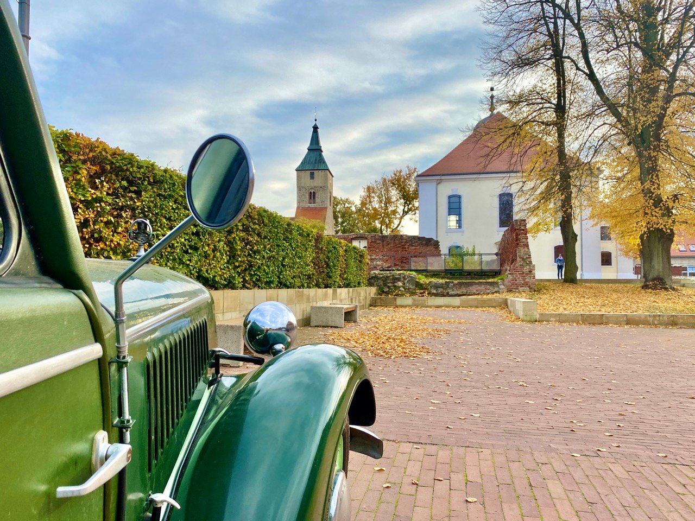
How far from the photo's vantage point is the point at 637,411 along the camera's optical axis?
16.1 feet

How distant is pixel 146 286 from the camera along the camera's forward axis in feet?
5.50

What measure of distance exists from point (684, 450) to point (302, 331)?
7773 mm

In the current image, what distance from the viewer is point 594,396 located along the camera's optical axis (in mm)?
5484

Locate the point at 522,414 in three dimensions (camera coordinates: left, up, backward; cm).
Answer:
(-176, -156, -477)

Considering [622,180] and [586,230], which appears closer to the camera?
[622,180]

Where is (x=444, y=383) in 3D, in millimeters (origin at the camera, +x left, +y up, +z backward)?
(-1244, -1585, -6055)

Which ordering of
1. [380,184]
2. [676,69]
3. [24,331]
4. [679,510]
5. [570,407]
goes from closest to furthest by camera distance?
[24,331], [679,510], [570,407], [676,69], [380,184]

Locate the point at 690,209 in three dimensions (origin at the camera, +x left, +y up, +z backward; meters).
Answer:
(-13.13, 1.94, -18.05)

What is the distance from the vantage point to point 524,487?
3.18m

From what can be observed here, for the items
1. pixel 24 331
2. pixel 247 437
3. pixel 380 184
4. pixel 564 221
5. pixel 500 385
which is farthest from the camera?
pixel 380 184

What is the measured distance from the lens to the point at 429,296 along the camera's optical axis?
69.7ft

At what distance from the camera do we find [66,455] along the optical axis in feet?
2.68

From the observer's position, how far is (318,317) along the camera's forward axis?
11.8 metres

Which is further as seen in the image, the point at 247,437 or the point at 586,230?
the point at 586,230

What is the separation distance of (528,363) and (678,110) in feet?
52.2

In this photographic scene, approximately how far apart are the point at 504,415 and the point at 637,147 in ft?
57.0

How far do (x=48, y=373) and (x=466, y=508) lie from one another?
2816 mm

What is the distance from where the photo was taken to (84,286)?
941 mm

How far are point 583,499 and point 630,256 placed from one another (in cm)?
3709

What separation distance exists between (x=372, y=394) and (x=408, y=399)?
10.1 feet

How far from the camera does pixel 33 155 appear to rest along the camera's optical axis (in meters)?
0.83

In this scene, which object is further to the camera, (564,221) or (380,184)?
(380,184)
